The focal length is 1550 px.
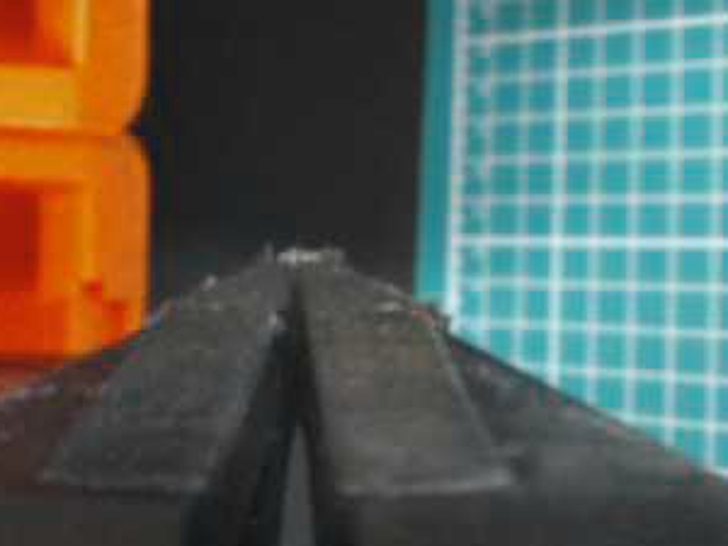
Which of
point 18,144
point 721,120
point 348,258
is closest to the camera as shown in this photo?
point 18,144

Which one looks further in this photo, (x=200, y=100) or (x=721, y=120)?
(x=200, y=100)

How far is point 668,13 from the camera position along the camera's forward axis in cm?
34.6

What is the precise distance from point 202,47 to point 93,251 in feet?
0.623

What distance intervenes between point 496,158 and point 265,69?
78 mm

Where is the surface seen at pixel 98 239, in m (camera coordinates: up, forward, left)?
(0.006, 0.251, 0.043)

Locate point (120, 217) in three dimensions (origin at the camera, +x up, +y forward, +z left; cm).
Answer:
(0.9, 25.6, 4.1)

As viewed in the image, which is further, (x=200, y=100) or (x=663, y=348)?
(x=200, y=100)

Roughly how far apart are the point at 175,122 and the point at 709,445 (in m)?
0.179

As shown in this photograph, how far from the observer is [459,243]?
378 mm

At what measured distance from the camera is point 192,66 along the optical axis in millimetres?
432

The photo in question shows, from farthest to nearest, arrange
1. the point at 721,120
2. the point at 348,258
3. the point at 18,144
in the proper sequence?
the point at 348,258
the point at 721,120
the point at 18,144

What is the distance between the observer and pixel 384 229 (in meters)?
0.391

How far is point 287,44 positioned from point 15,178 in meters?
0.179

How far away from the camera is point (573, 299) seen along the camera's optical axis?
359 mm

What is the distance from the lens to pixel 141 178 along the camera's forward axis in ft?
0.856

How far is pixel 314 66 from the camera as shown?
16.02 inches

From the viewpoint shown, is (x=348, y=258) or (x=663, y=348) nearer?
(x=663, y=348)

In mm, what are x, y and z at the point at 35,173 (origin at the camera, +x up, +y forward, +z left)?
(16, 243, 52)

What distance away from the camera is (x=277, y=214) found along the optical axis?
0.411 m

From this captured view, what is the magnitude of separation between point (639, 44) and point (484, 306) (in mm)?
72

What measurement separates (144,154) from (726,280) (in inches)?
7.05

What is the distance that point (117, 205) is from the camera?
0.255 m
